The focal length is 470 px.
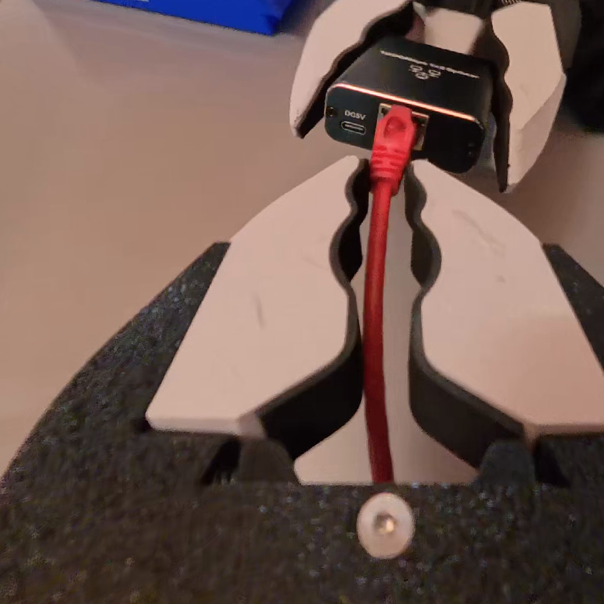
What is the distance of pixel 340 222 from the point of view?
0.098m

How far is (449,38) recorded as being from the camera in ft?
0.631

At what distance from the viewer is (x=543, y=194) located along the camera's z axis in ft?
0.879

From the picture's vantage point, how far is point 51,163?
0.365 meters

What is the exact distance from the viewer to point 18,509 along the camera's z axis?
2.64 inches

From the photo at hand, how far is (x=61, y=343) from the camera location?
12.46 inches

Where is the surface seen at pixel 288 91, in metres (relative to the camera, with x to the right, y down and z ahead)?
(-0.009, -0.162, 0.339)

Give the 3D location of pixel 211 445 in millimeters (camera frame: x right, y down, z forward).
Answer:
(-10, 17, 68)

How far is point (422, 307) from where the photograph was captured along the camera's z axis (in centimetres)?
7.9

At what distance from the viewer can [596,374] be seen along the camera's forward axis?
2.58 inches

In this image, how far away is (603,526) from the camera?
0.164 ft
